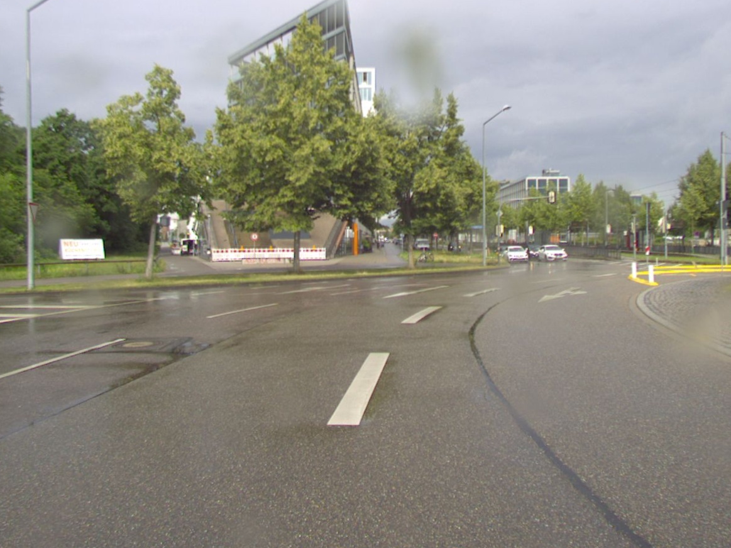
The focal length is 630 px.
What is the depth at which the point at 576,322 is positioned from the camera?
1071 cm

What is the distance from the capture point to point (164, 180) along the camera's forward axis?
26.3 m

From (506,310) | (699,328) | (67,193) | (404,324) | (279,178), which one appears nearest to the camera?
(699,328)

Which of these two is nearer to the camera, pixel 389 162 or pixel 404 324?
pixel 404 324

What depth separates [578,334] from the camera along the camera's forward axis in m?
9.05

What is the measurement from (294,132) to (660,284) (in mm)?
18160

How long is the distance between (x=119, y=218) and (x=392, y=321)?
72.0 m

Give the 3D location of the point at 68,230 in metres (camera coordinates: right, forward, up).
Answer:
(-27.77, 58.25, 4.01)

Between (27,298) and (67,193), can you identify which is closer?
(27,298)

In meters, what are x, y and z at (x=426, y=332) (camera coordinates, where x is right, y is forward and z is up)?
(0.95, 9.89, -0.88)

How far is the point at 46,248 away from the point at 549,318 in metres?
57.7

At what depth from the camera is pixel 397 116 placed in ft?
124

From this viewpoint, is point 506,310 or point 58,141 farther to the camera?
point 58,141

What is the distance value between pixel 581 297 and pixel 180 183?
59.9 feet

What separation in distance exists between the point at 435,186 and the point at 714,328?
27809 millimetres

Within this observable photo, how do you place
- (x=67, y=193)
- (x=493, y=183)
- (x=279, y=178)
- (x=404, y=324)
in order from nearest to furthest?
(x=404, y=324)
(x=279, y=178)
(x=67, y=193)
(x=493, y=183)

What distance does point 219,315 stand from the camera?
44.8 ft

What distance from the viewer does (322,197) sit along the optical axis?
103 ft

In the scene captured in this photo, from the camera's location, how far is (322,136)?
103 ft

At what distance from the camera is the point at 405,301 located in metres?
16.3

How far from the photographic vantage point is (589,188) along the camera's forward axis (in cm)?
6515

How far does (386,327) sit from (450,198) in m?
26.4

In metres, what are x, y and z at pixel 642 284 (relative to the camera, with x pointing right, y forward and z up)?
(8.23, 18.77, -0.30)
